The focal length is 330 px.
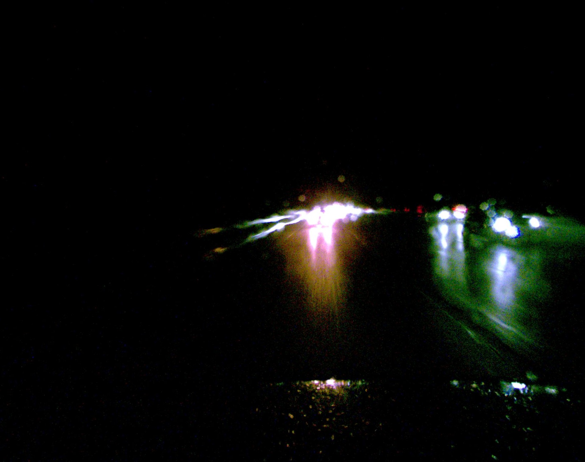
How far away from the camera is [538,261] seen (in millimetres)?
8700

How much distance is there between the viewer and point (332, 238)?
710 inches

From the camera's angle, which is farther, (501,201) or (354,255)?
(354,255)

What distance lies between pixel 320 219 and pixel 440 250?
17.9 m

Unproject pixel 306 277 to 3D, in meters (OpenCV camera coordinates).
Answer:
(0.35, 1.13, 8.09)

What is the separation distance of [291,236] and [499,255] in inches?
484

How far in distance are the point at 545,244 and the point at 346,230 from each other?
12941mm

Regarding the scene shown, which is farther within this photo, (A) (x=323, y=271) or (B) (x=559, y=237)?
(B) (x=559, y=237)

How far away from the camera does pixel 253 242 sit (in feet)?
56.2

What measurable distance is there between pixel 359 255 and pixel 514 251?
5.15 m

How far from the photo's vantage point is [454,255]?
10.3 m

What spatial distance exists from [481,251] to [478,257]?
129 centimetres

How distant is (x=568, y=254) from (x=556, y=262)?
1.81 metres

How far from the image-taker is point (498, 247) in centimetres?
1169

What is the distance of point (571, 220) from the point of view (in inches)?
707

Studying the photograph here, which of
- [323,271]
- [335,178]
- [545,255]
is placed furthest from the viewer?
[545,255]

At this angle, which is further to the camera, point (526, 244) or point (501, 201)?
point (526, 244)

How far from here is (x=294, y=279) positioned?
8.00m

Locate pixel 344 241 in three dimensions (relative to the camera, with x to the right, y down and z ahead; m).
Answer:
(2.57, 0.52, 16.01)

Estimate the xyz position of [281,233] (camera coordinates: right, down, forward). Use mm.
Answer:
(-730, 175, 22848)

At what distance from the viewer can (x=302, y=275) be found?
8.38m

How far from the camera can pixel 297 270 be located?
9059 millimetres

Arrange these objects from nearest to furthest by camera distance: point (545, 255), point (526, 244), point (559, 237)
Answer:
1. point (545, 255)
2. point (526, 244)
3. point (559, 237)
